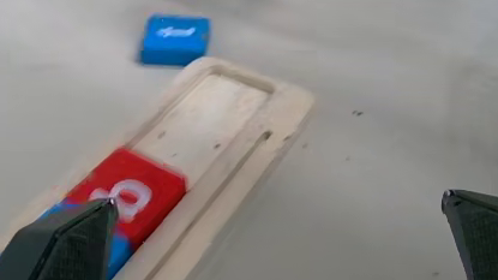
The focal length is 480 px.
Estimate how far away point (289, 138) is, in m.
0.184
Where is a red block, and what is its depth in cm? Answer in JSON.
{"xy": [145, 190], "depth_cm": 15.7}
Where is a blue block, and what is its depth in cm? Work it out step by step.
Position in the image: (174, 40)
Endpoints: (144, 38), (208, 42)
Apparent size = sqrt((208 - 144)**2 + (42 - 38)**2) = 64 px
Physical size ~ 3.0 cm
Distance from the camera = focal length * physical size / apparent size = 480 * 3.0 / 64 = 22.5 cm
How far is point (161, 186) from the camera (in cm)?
15.8
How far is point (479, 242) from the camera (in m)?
0.087
